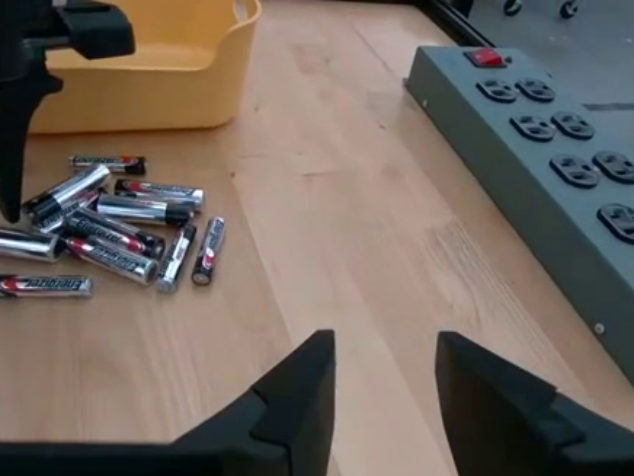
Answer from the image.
Are the robot's fingers to the left of the slim dark battery at column 122, row 165?
no

Determine whether the gripper lies to the right or left of the small battery at column 202, row 274 in image coordinates.
right

can you tell me if the slim dark battery at column 122, row 165 is down or up from the small battery at column 202, row 274 in the picture?
up

